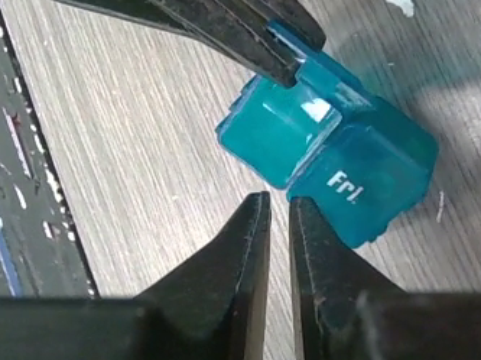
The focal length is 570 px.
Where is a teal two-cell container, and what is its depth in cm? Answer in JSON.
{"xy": [325, 140], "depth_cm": 15.0}
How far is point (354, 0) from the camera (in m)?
0.185
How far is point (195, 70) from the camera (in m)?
0.224
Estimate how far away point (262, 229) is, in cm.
12.5
